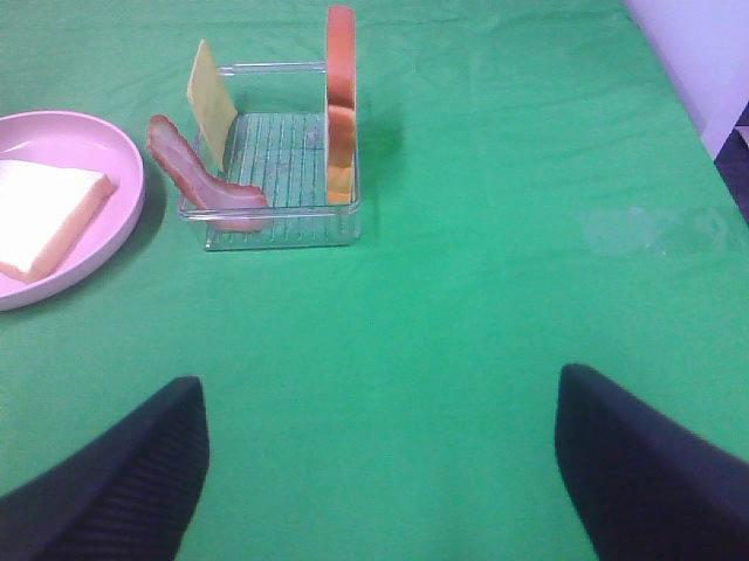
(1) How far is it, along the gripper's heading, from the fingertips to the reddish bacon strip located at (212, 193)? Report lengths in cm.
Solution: Estimated 33.7 cm.
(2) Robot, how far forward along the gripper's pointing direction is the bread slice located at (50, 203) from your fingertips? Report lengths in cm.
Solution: Roughly 34.3 cm ahead of the tips.
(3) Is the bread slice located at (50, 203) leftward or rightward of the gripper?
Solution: Left, judging by the image.
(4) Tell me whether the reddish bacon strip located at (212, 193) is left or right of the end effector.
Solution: Confirmed: left.
